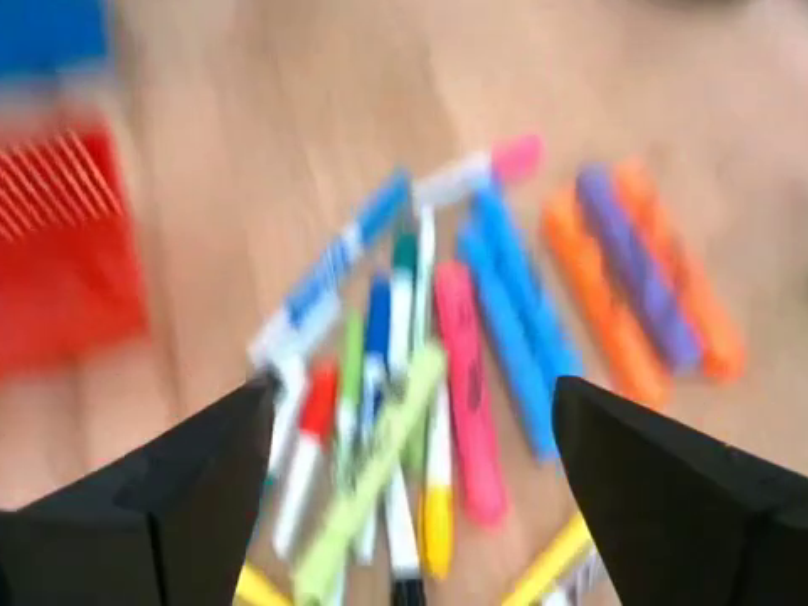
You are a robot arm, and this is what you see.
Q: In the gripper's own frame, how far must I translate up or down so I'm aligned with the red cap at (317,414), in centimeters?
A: 8.4 centimeters down.
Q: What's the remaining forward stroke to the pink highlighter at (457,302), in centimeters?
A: Approx. 15.9 centimeters.
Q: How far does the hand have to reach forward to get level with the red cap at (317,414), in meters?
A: Approx. 0.128 meters.
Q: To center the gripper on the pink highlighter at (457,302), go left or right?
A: Right.
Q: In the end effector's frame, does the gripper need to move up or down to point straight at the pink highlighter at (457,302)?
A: Down.
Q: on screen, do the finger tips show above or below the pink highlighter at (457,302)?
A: Below.
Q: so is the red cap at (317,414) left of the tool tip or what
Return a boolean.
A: True
